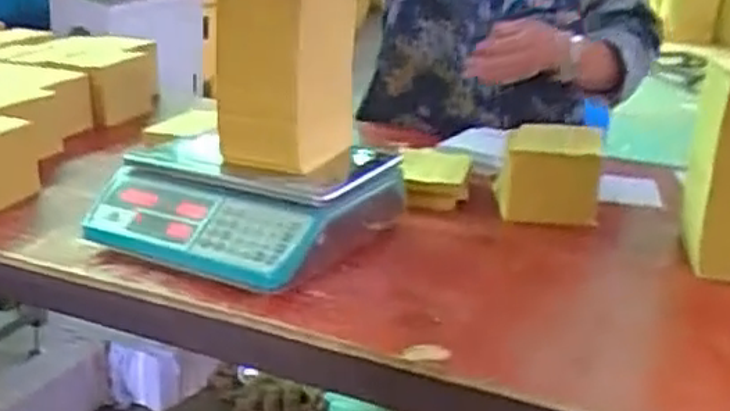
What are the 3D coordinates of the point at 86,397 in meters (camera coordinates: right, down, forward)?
(-0.515, 0.358, 1.541)

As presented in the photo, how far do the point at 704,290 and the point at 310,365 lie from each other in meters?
0.480

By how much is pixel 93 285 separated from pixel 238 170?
22.4 centimetres

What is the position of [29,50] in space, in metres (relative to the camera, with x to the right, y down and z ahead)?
(-0.652, -0.303, 1.606)

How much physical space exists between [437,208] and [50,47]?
0.871m

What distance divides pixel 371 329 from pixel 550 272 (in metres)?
0.292

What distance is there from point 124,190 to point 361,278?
0.975 ft

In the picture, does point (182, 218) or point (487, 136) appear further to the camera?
point (487, 136)

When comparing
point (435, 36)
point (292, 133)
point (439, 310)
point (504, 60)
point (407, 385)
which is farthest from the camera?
point (435, 36)

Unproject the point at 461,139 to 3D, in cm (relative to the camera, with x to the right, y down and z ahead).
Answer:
(16.6, -11.6, 154.6)

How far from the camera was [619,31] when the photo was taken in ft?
5.140

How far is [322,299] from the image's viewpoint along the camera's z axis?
93.2 cm

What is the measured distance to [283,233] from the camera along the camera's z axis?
947 mm

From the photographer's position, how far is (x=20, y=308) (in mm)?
2113

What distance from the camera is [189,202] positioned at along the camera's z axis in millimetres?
984

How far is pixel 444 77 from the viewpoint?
1567mm

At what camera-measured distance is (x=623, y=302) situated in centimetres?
105.1

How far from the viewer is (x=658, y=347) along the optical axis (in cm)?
96.5

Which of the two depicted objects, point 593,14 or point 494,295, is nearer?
point 494,295

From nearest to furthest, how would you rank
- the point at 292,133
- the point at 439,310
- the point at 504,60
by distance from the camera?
the point at 439,310 → the point at 292,133 → the point at 504,60

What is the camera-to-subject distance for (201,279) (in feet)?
3.037

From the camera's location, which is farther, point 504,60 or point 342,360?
point 504,60

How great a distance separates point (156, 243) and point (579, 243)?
1.772 feet
